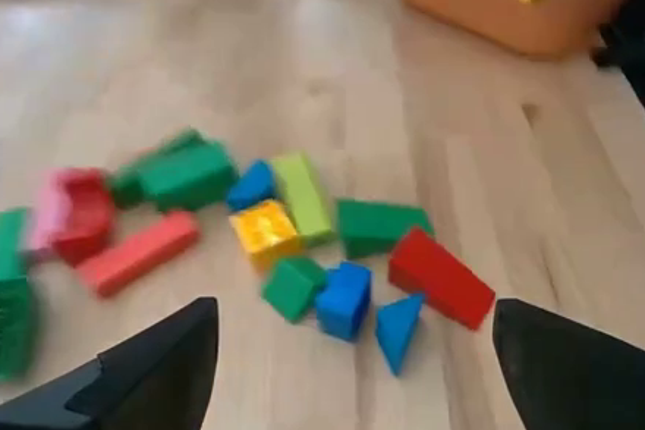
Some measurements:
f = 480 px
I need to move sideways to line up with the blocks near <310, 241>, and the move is 0.012 m to the left.
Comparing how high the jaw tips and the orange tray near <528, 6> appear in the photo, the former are lower.
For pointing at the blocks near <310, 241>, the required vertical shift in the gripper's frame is down.
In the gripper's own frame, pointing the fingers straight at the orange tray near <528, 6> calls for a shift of 0.159 m to the right and 0.106 m up.
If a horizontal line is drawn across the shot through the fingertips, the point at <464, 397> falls below it.
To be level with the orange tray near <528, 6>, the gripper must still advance 0.316 m.
